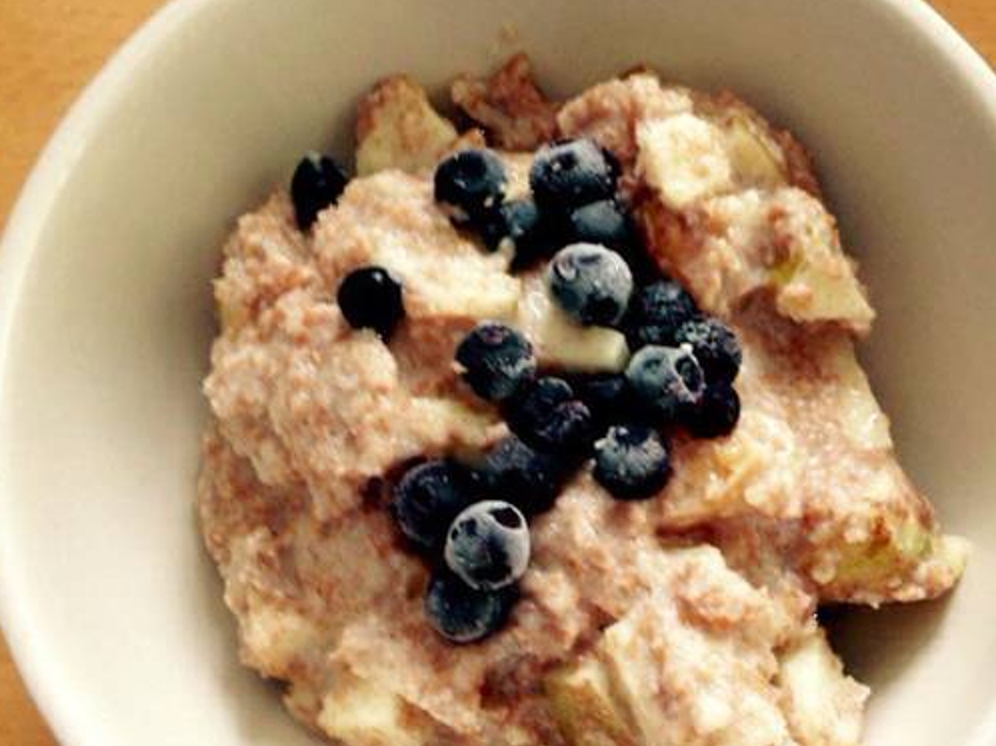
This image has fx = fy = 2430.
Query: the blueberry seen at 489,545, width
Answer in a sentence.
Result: It's about 1.3 cm across.
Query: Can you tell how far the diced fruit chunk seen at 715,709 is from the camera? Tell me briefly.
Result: 35.0 cm.
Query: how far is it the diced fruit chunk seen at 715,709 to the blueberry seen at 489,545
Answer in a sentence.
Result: It's about 4.0 cm.
